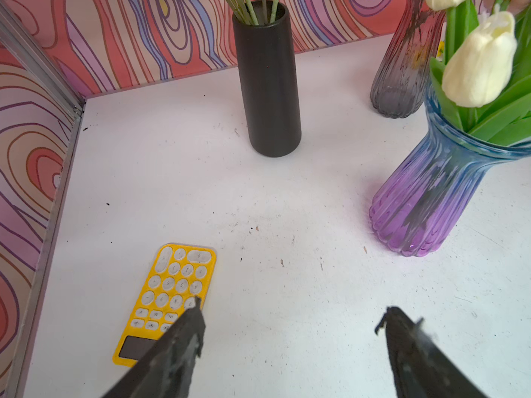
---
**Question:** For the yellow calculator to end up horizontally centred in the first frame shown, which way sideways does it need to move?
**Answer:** right

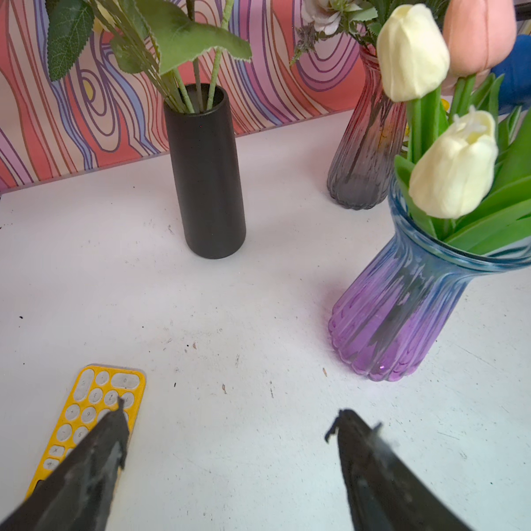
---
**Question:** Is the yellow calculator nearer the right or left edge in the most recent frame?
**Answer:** left

